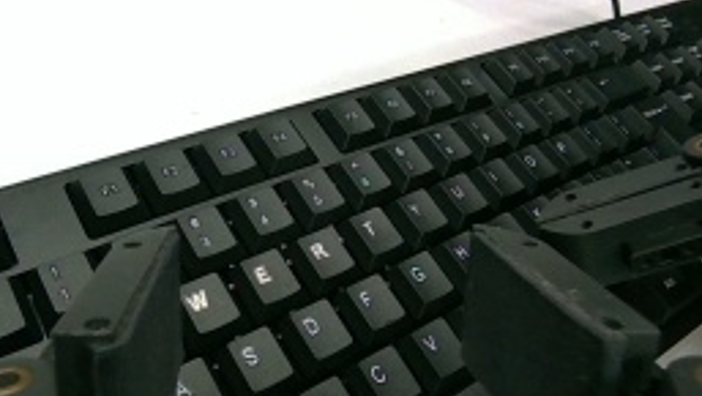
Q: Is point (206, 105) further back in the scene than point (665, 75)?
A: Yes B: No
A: B: No
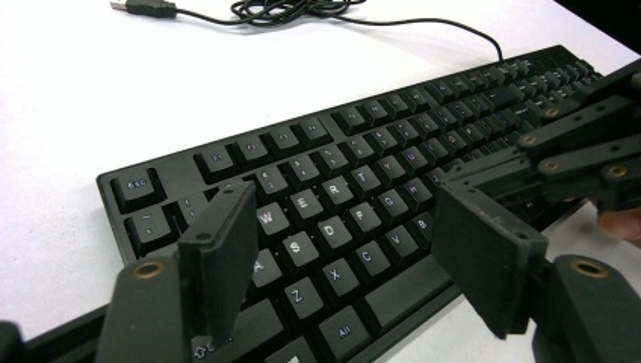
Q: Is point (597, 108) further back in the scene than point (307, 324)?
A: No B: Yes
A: B: Yes
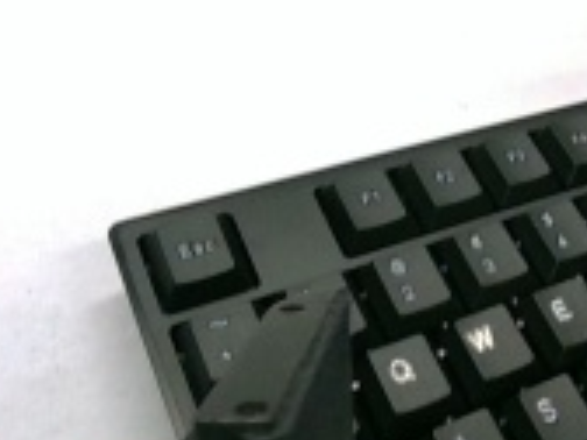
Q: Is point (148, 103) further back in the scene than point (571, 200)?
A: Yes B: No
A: A: Yes
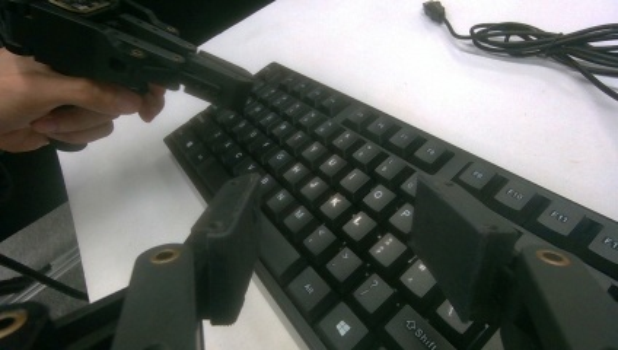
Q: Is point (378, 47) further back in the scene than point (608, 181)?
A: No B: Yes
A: B: Yes
